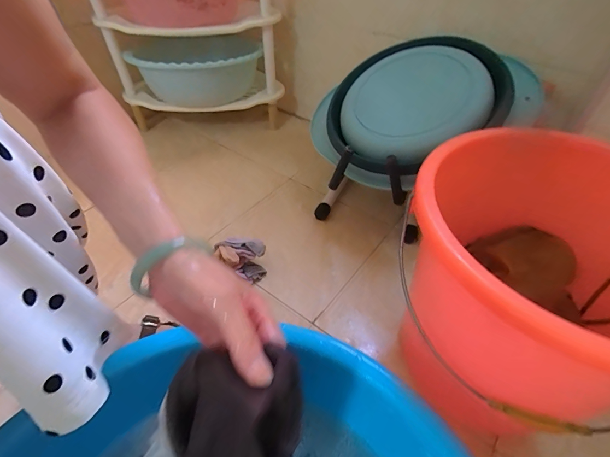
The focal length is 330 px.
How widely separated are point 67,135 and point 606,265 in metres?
0.648

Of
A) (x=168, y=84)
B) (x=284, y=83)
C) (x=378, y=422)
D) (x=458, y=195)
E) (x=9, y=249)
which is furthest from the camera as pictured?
(x=284, y=83)

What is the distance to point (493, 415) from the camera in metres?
0.404

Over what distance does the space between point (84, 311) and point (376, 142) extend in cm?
51.1

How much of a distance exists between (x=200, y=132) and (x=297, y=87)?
33.7cm

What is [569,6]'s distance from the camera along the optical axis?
0.531 m

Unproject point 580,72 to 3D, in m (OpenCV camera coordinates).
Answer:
(0.506, -0.285, 0.603)

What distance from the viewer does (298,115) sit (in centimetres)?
110.2

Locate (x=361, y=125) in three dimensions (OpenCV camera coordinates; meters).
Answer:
(0.109, -0.199, 0.634)

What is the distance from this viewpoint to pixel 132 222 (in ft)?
0.878

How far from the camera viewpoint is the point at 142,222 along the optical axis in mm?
267

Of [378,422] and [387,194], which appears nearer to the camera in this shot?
[378,422]

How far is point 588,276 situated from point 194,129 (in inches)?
39.64

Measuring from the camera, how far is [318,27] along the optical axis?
34.91 inches

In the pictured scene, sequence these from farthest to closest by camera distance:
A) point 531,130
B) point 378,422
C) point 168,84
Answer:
point 168,84 > point 531,130 > point 378,422

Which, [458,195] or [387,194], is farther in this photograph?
[387,194]

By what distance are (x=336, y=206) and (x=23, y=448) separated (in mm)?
638

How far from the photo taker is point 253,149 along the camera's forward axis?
96.1 cm

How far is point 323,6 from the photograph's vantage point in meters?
0.845

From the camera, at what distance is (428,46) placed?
674 mm

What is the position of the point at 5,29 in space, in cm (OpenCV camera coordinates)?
(-19.4, -12.9, 21.3)

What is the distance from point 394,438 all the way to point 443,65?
25.75 inches

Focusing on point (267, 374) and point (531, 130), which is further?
point (531, 130)
